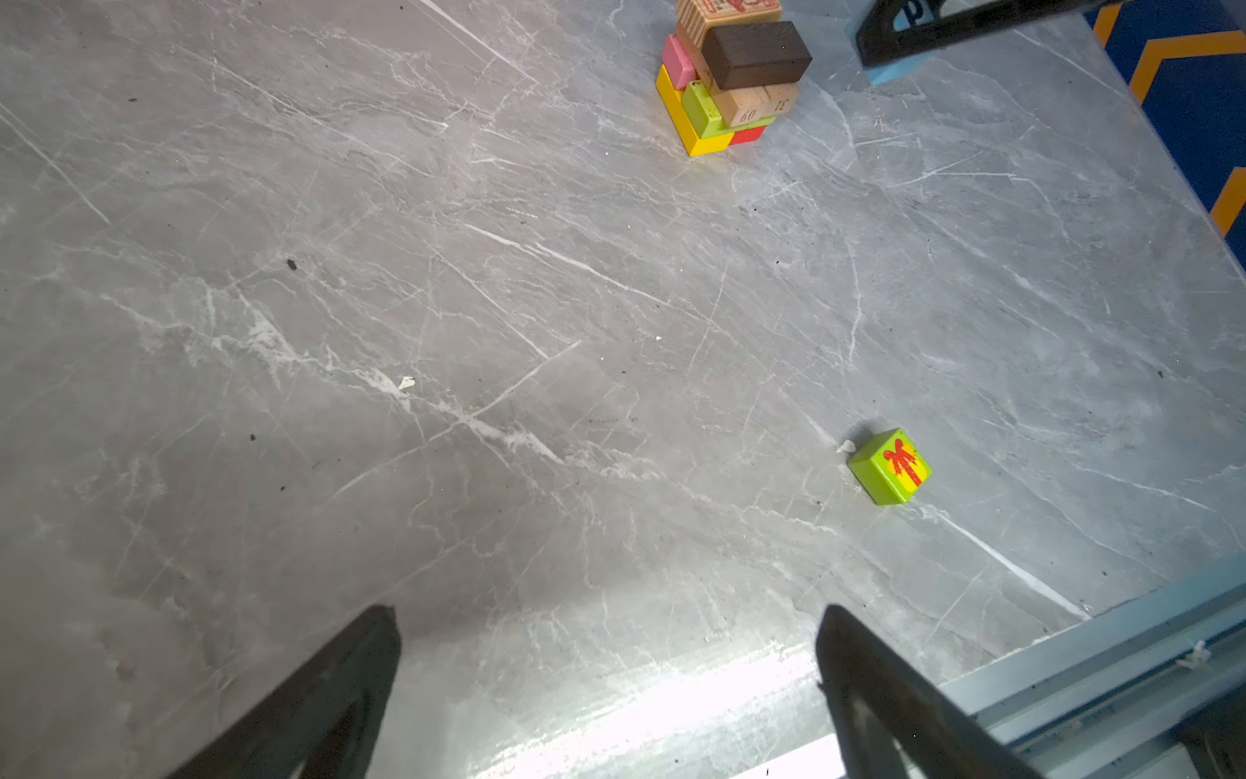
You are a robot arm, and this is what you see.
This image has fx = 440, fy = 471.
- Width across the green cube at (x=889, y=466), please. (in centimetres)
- 3.4 centimetres.
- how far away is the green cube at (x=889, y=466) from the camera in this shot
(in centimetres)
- 23.9 centimetres.
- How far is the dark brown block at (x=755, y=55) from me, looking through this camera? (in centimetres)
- 25.4 centimetres.
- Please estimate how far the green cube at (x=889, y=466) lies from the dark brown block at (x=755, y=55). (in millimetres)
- 231 millimetres.
